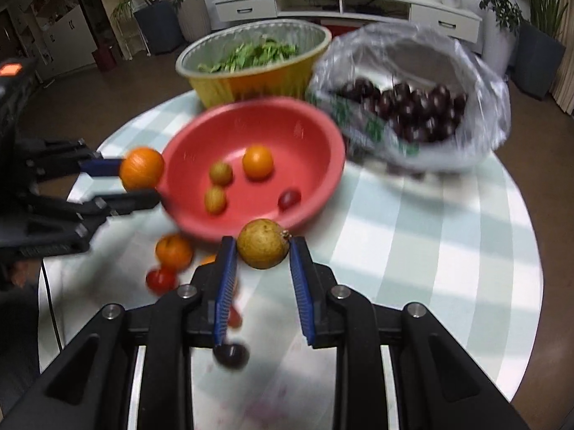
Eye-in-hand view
Edge to edge, how wide is the small yellow-brown fruit (cm)? Answer: 2.5
Work out how far the small yellow-brown fruit is from the camera's viewpoint. Answer in cm. Answer: 11.3
